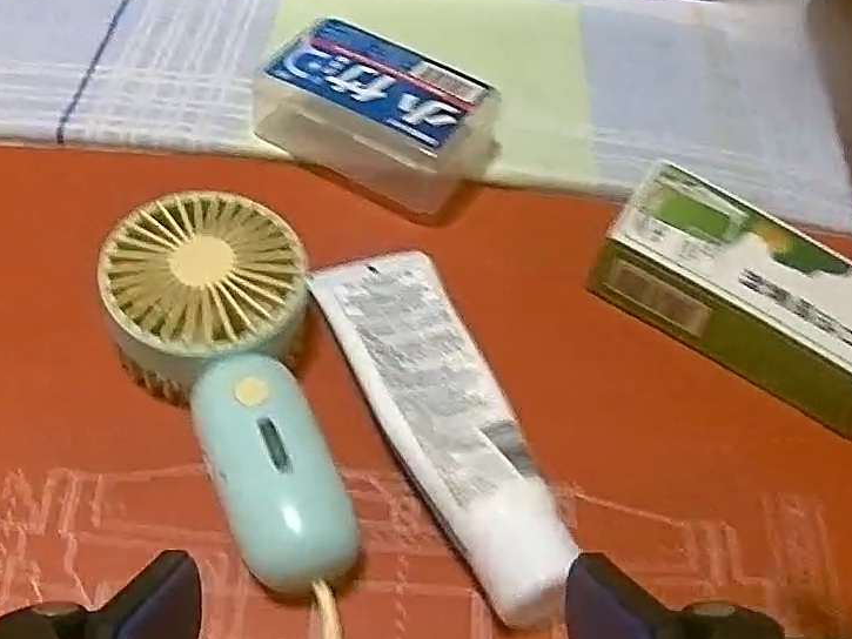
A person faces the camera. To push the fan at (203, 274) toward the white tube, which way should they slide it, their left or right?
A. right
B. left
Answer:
B
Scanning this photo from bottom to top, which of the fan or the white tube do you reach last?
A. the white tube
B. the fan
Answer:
B
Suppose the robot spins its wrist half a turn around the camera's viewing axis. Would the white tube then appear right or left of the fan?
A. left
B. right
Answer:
A
